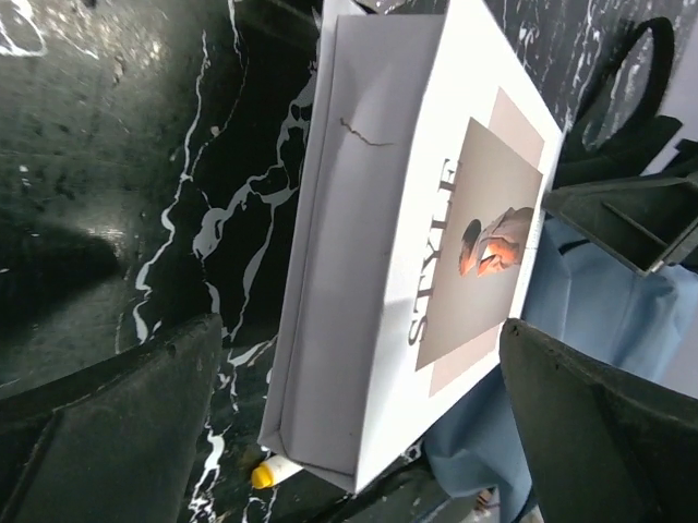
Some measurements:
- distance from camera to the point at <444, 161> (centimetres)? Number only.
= 15.2
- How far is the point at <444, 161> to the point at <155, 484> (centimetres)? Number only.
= 12.0
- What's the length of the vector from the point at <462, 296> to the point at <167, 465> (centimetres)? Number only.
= 13.5
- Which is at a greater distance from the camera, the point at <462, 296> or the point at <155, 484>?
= point at <462, 296>
